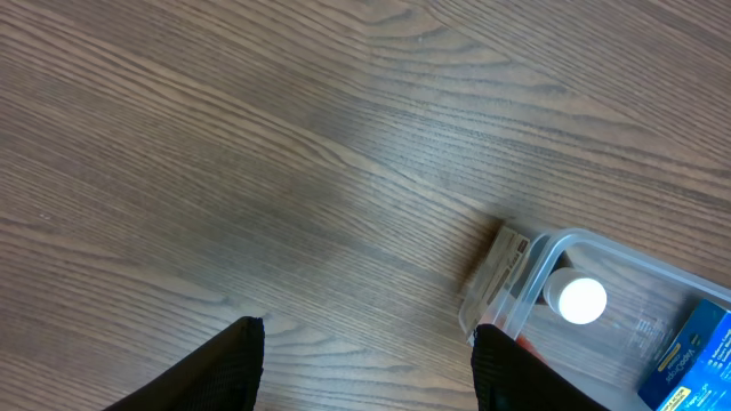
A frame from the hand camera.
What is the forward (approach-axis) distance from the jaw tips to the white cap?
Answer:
103mm.
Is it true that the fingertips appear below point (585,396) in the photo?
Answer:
No.
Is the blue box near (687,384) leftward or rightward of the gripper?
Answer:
Right.
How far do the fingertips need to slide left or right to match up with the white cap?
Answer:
124mm right.
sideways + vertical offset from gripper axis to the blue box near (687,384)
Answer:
285mm right and 213mm down.
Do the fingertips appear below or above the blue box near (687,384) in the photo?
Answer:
Above.
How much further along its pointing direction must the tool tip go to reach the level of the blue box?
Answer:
154mm.
